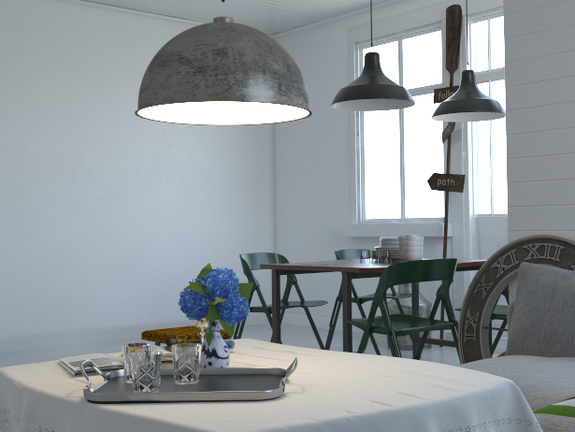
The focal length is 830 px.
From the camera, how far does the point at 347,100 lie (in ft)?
20.1

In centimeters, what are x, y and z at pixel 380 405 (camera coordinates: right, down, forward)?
(26, 52, 227)

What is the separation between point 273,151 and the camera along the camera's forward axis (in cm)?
1061

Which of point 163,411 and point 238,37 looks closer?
point 163,411

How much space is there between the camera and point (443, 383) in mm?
2552

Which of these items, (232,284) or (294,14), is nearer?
(232,284)

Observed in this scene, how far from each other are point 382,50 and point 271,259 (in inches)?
128

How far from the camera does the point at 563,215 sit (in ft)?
15.6

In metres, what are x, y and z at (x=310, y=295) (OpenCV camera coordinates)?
(0.29, 0.97, 10.06)

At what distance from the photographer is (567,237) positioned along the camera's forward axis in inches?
187

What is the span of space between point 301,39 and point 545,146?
227 inches

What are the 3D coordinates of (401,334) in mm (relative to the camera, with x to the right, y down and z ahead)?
(703, 728, 5091)

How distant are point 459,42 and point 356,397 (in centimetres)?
646

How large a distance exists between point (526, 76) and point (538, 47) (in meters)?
0.18

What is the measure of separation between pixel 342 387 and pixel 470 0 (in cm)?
646

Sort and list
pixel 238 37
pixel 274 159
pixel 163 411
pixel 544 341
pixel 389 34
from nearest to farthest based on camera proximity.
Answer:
pixel 163 411 → pixel 238 37 → pixel 544 341 → pixel 389 34 → pixel 274 159

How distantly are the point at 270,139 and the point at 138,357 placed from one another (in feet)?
27.3

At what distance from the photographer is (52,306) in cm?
871

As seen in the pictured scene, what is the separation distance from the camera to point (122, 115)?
9264mm

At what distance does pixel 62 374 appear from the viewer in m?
2.84

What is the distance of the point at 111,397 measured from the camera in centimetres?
235

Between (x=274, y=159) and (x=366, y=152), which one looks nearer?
(x=366, y=152)

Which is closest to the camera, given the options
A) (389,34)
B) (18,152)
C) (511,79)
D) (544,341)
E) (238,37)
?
(238,37)
